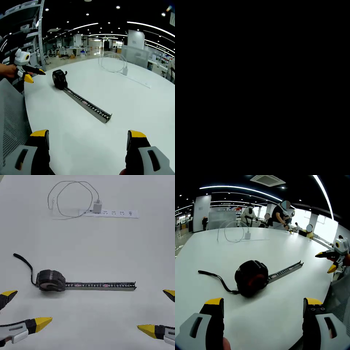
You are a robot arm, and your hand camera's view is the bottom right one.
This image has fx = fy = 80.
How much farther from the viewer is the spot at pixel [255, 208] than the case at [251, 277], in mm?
5420 mm

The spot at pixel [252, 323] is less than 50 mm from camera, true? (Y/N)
N

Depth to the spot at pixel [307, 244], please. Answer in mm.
927 mm

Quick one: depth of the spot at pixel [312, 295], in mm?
220 mm

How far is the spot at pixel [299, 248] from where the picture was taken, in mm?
653 mm

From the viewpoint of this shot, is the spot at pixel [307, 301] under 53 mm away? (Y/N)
N

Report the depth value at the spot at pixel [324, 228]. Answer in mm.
3628 mm

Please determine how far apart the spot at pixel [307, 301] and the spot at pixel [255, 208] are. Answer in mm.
7319 mm

